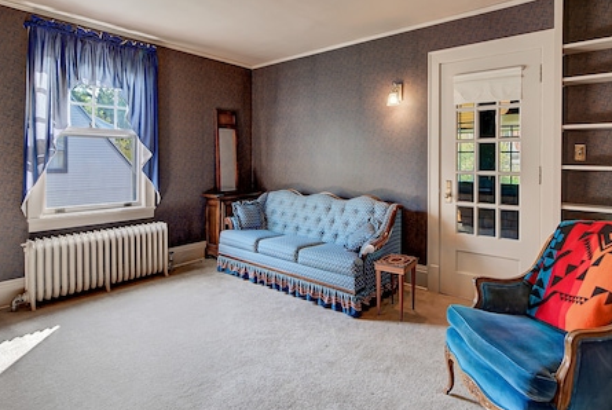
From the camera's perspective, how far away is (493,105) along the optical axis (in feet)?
11.8

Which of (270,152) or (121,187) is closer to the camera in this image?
(121,187)

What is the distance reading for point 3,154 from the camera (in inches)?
138

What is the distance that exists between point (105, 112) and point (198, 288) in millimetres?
2164

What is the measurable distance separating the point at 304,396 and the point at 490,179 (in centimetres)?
260

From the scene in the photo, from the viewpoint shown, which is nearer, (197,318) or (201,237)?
(197,318)

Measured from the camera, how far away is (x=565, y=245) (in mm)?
2186

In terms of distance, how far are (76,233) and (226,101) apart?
2.53 meters

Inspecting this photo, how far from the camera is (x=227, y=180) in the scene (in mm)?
5436

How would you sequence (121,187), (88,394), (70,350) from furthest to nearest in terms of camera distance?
(121,187) → (70,350) → (88,394)

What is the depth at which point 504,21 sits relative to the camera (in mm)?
3462

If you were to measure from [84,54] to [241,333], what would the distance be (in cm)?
316

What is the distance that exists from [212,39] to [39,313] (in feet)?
10.7

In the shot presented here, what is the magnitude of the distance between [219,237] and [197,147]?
1202mm

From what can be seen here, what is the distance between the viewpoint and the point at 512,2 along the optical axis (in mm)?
3381

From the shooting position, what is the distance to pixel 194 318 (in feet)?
11.0

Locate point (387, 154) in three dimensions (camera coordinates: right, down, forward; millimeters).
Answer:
(906, -567, 4348)

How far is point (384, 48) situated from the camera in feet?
14.1

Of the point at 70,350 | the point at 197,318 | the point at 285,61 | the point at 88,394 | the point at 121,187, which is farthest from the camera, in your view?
the point at 285,61

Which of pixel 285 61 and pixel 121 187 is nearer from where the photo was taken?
pixel 121 187

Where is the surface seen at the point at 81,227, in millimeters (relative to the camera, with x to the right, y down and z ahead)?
(-2307, 227, 4065)

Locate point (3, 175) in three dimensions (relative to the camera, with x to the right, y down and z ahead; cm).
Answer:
(-271, -27, 353)

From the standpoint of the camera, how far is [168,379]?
2453 millimetres
